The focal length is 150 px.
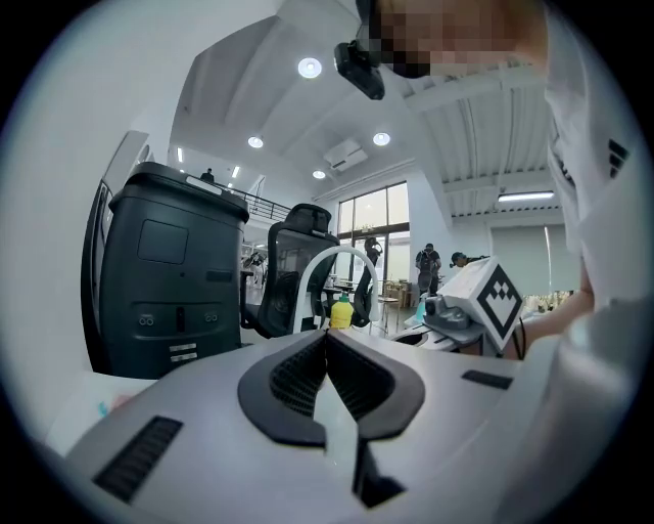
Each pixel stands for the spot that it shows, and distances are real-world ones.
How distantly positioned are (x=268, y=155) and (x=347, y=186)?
126.38 inches

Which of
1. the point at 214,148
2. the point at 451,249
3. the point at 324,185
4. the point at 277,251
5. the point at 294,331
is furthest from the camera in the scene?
the point at 324,185

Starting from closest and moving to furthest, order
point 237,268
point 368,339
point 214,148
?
point 368,339 < point 237,268 < point 214,148

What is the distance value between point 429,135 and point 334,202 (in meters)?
5.531

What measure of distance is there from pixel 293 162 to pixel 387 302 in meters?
5.520

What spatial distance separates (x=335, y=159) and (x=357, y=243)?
316.2 cm

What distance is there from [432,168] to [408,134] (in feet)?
2.415

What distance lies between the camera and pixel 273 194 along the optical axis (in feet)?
18.169

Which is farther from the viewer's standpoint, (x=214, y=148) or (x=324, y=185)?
(x=324, y=185)

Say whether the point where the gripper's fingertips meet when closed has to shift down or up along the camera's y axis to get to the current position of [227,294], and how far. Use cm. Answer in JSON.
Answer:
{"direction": "down", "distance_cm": 8.2}

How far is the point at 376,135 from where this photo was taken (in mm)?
3481

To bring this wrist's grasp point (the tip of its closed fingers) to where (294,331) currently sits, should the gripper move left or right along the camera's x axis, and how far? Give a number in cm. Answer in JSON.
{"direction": "left", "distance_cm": 7.2}

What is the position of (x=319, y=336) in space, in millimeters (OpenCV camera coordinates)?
(-4, 51, 97)

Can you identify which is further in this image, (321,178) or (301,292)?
(321,178)

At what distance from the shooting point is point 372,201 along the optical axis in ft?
17.778

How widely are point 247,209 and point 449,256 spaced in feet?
14.435

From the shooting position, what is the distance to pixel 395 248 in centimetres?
466.5

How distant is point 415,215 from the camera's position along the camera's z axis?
3959 mm

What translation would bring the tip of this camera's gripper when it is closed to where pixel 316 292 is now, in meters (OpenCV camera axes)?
(-0.067, 0.145, 0.841)

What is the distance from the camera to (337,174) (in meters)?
5.621

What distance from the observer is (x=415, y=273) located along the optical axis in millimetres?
3813

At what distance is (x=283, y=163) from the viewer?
5.132 metres

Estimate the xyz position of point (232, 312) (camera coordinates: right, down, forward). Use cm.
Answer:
(-39.0, 21.8, 57.0)

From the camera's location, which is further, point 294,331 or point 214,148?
point 214,148

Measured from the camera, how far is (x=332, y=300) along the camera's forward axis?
1.265 meters

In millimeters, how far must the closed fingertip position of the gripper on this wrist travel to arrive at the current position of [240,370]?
71

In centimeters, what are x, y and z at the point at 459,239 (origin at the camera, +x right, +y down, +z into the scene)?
(336.1, -52.0, 313.1)
